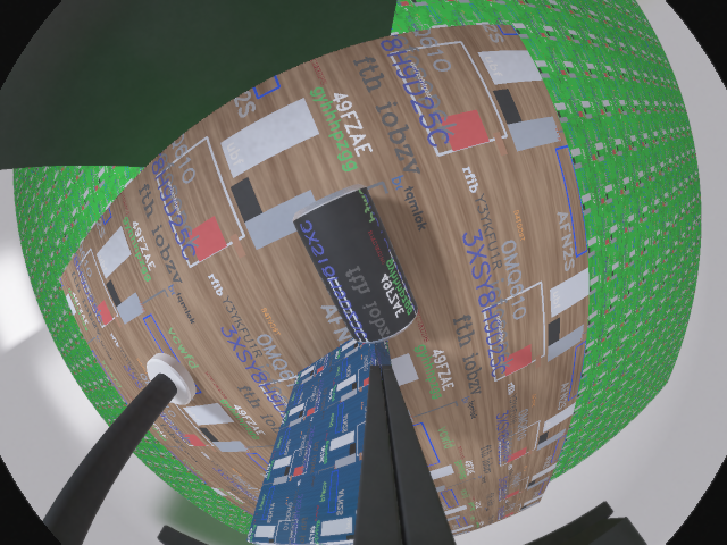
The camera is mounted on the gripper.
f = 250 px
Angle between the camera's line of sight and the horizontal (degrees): 74
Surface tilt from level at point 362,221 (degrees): 37
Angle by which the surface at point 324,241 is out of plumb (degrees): 70
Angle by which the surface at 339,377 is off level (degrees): 90
